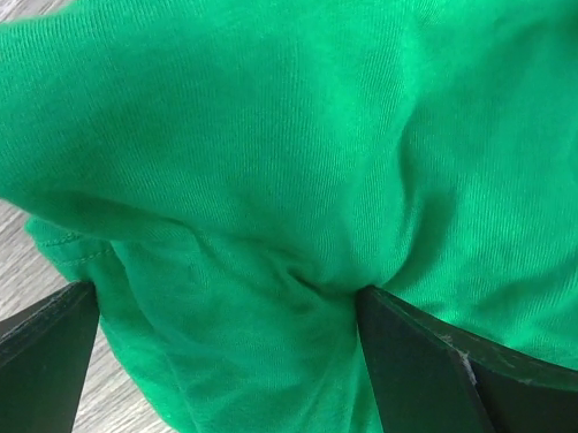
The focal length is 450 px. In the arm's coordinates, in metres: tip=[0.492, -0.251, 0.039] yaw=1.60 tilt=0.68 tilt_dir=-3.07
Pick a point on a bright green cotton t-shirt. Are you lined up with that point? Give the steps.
Bright green cotton t-shirt: at (234, 143)
Going straight down, the gripper lands at: (226, 294)
Offset right in the picture ≈ 0.003 m
Offset up in the picture ≈ 0.049 m
Picture right, in the arm's axes = (cos(yaw), sin(yaw)) = (cos(1.60), sin(1.60)) = (-0.029, 1.000)
Picture up, in the arm's axes = (-sin(yaw), cos(yaw)) = (-1.000, -0.029)
Move = offset right · picture right + offset up · picture up = 0.003 · (-0.029, 1.000) + 0.049 · (-1.000, -0.029) = (-0.049, 0.002) m
Goal = tip + move = (0.492, -0.251) + (-0.049, 0.002) = (0.443, -0.249) m
Distance to move = √((-0.049)² + 0.002²) = 0.049 m
Lined up (within 0.02 m)? 0.049 ≥ 0.02, so no
